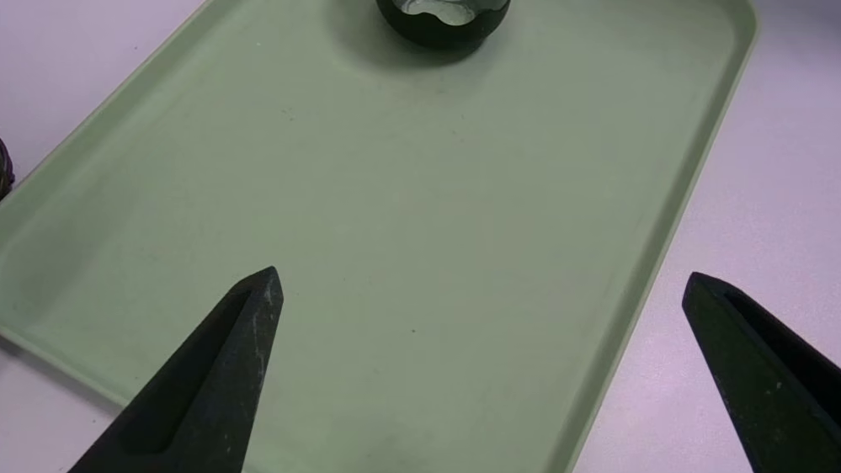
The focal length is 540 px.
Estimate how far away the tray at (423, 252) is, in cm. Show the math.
Real size: about 27.2 cm
Edges: (116, 91), (637, 316)
Size in the image = sqrt((637 - 116)^2 + (316 - 91)^2) = 568 px
Distance from the camera = focal length * real size / size in the image = 540 * 27.2 / 568 = 25.9 cm
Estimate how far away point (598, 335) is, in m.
0.25
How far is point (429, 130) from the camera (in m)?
0.28
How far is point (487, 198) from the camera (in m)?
0.27
